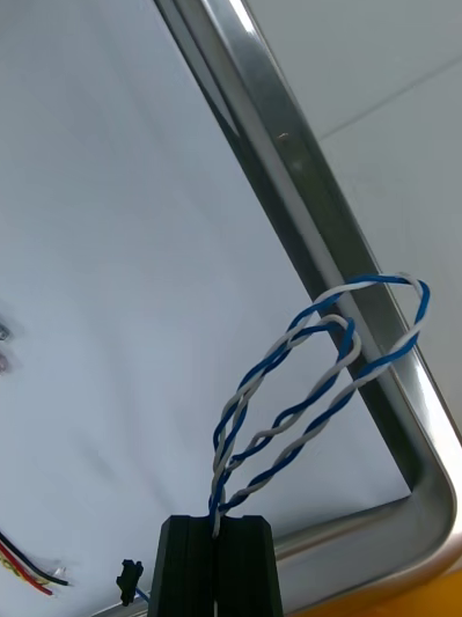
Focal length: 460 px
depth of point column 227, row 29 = 135 millimetres
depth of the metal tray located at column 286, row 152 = 144 millimetres
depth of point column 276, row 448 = 196 millimetres
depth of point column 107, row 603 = 218 millimetres
